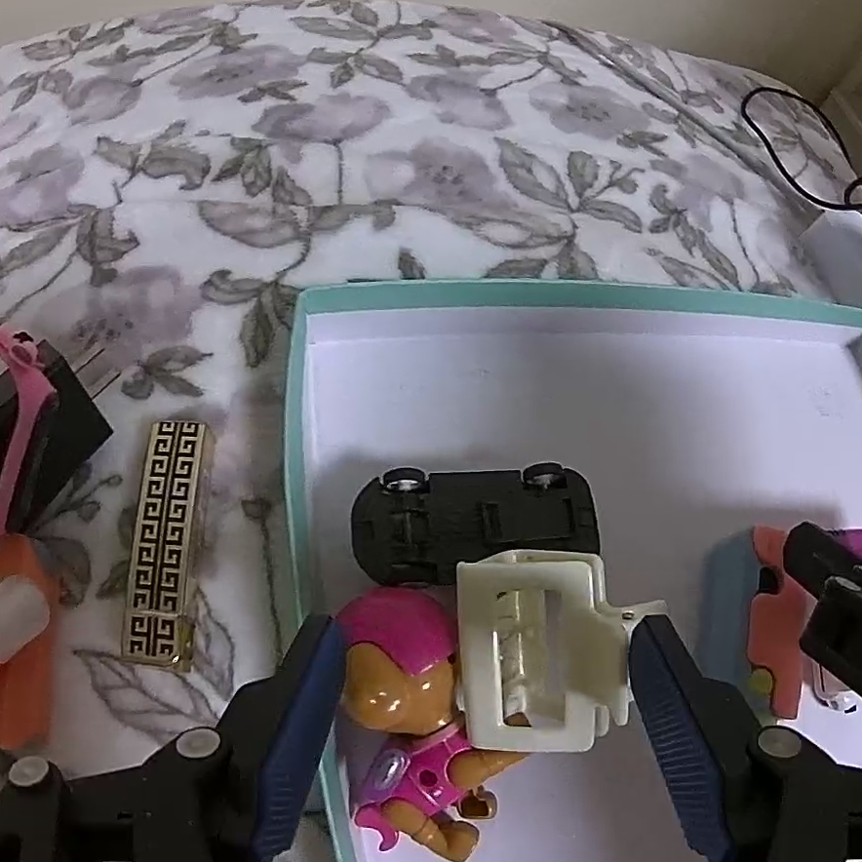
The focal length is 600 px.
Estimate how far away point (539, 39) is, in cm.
33.8
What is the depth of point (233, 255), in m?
0.223
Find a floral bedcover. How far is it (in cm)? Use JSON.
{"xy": [141, 184], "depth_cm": 22.7}
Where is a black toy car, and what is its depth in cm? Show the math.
Pixel: (417, 524)
Opposite edges: (351, 528), (595, 520)
Size in pixels = sqrt((595 - 351)**2 + (528 - 520)**2) = 244 px
Physical size ~ 7.5 cm
Distance = focal length * physical size / size in pixels = 600 * 7.5 / 244 = 18.4 cm
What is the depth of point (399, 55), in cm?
29.9
